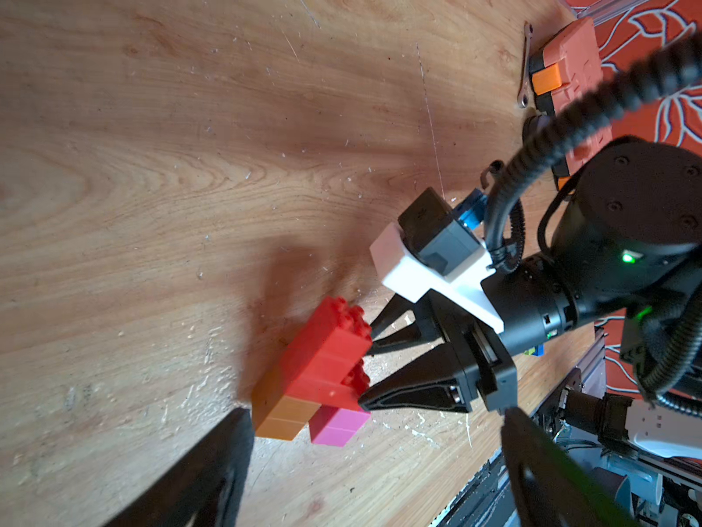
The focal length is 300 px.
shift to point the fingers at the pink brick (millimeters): left by 29, down by 120
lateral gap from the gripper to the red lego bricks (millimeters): left by 31
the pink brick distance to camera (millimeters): 223
